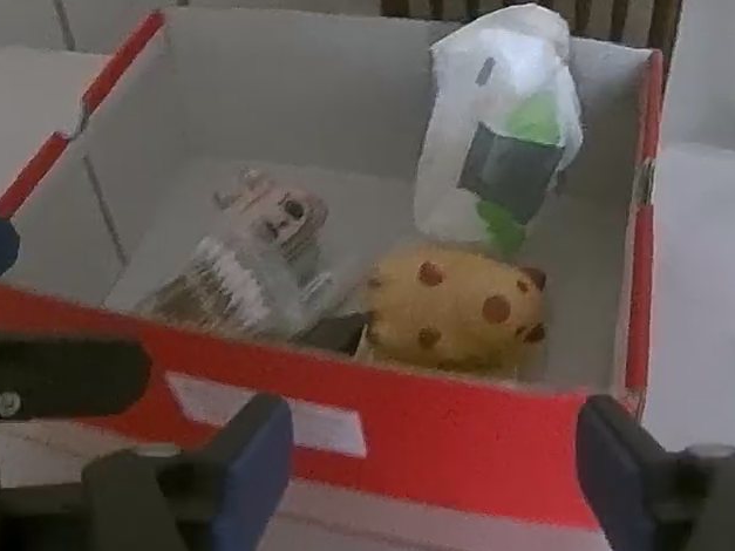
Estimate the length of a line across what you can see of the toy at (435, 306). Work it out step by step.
Actual size ≈ 7.4 cm
Edges: (366, 298), (543, 320)
Size in the image = √((543 - 366)² + (320 - 298)²) = 178 px
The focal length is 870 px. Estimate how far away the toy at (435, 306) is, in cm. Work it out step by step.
Distance from the camera = focal length · actual size / size in the image = 870 · 7.4 / 178 = 36.2 cm
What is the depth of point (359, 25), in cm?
44.7
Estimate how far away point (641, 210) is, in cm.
34.4
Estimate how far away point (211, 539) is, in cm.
9.0
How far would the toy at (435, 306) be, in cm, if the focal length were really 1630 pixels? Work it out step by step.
Distance from the camera = focal length · actual size / size in the image = 1630 · 7.4 / 178 = 67.8 cm
